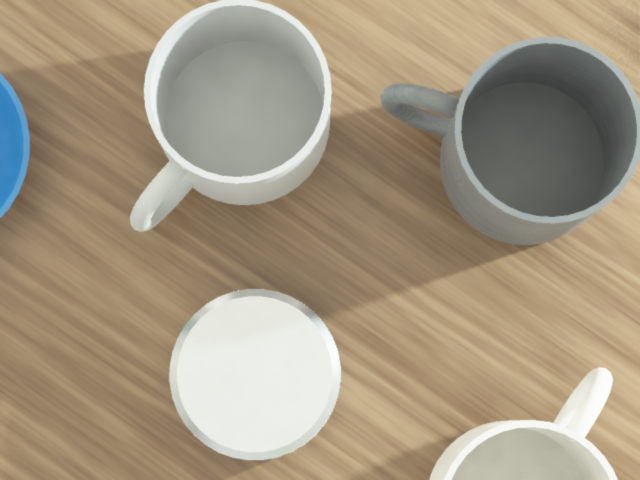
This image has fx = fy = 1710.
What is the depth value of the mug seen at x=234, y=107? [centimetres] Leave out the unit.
89.1
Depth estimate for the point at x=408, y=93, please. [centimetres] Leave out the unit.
81.3
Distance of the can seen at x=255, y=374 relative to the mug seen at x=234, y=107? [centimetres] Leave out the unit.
14.4
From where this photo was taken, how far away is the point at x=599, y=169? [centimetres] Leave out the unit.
88.8
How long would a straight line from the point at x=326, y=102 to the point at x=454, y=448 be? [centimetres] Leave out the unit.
18.0
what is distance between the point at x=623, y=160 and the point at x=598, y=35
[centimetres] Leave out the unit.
10.3
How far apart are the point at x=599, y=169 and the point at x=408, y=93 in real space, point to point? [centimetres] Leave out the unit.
13.1
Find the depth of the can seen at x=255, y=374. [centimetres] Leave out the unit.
84.5
